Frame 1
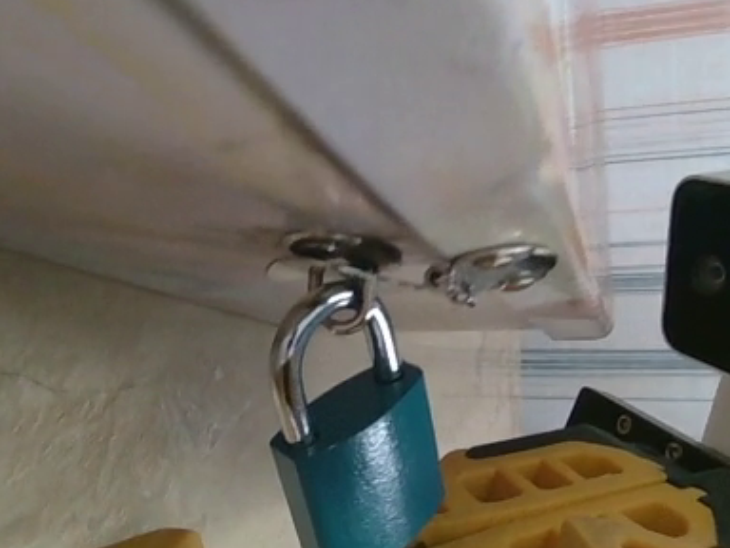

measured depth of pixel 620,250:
66 cm
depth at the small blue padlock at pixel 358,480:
10 cm
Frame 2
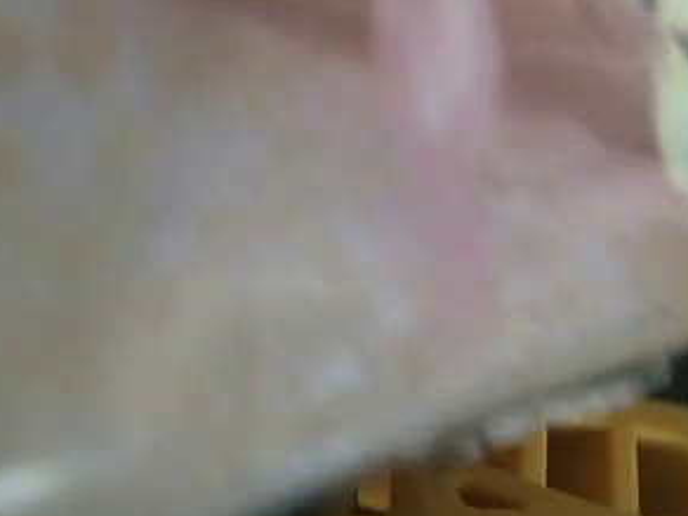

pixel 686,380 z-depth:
12 cm
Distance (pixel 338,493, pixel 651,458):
4 cm
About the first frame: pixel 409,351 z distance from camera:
32 cm
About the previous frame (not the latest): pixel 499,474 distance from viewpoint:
14 cm
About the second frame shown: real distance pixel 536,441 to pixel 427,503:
3 cm
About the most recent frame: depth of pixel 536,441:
11 cm
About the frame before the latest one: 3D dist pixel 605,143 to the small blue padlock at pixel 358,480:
62 cm
